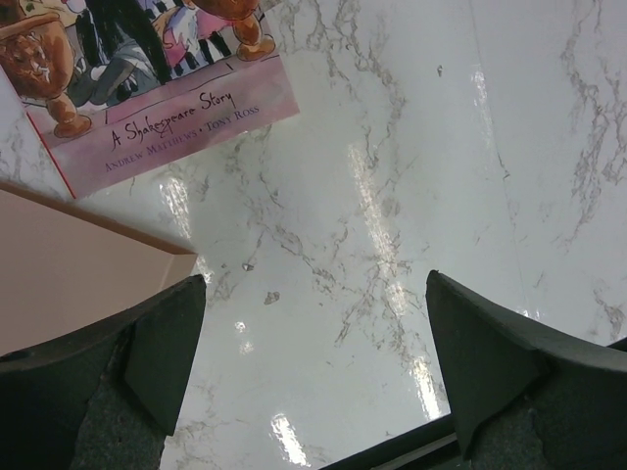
the spot at pixel (72, 182) observed depth - 201 millimeters.
the spot at pixel (477, 45) observed depth - 227 millimeters.
the spot at pixel (458, 231) observed depth - 253 millimeters.
the spot at pixel (526, 180) observed depth - 254 millimeters.
the spot at pixel (35, 65) observed depth - 185 millimeters.
